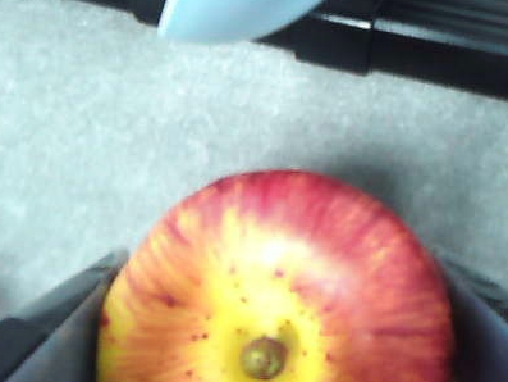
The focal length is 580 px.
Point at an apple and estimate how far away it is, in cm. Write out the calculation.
Location: (279, 295)
Endpoints: (101, 316), (449, 316)
Apparent size = 449 - 101 = 348 px
Physical size ~ 6.2 cm
Depth = focal length * physical size / apparent size = 580 * 6.2 / 348 = 10.3 cm
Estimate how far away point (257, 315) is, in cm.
10.1
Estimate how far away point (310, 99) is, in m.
0.18
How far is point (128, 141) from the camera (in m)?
0.18
